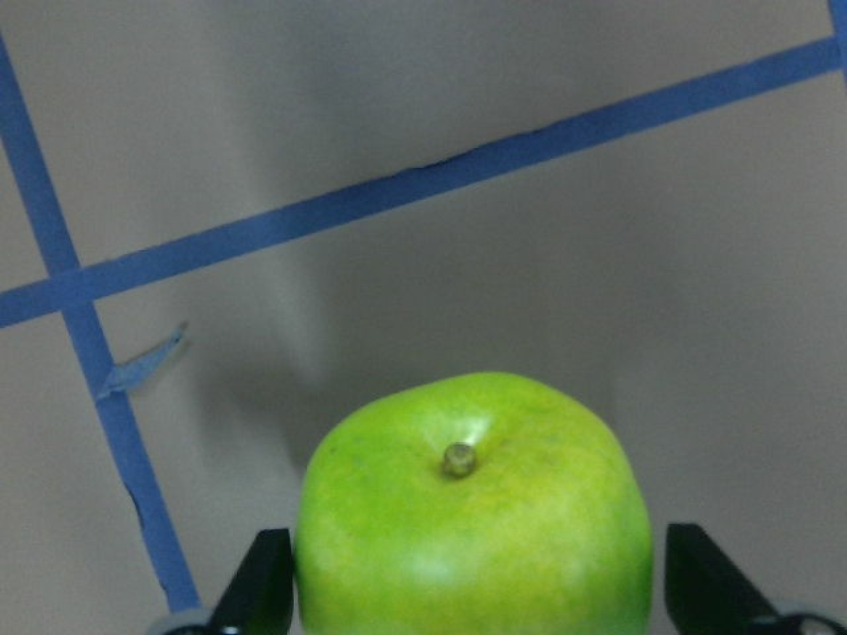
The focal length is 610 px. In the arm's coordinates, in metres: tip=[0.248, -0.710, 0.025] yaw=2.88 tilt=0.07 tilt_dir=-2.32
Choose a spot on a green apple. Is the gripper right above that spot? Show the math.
Green apple: pixel (471, 506)
Spot straight below the gripper: (466, 506)
Offset right in the picture ≈ -0.004 m
Offset up in the picture ≈ 0.023 m
Picture right, in the arm's axes = (cos(yaw), sin(yaw)) = (cos(2.88), sin(2.88)) = (-0.966, 0.259)
Picture up, in the arm's axes = (-sin(yaw), cos(yaw)) = (-0.259, -0.966)
Move = offset right × picture right + offset up × picture up = -0.004 × (-0.966, 0.259) + 0.023 × (-0.259, -0.966) = (-0.002, -0.023) m
Goal = tip + move = (0.248, -0.710) + (-0.002, -0.023) = (0.246, -0.733) m
Length of the move = √((-0.002)² + (-0.023)²) = 0.023 m
Lined up (within 0.02 m)? 0.023 ≥ 0.02, so no
